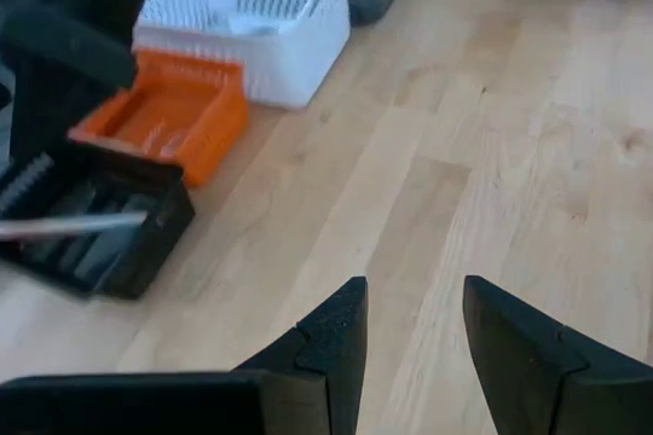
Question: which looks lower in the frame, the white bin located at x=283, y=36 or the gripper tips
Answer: In the frame, the gripper tips appear lower than the white bin located at x=283, y=36.

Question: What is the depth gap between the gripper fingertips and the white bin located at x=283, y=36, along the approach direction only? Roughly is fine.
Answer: Estimated 24 cm.

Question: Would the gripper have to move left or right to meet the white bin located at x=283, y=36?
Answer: left

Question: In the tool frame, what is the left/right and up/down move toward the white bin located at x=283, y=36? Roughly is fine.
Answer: Move 9 cm left and 9 cm up.

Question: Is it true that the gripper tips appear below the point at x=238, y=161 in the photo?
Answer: Yes.

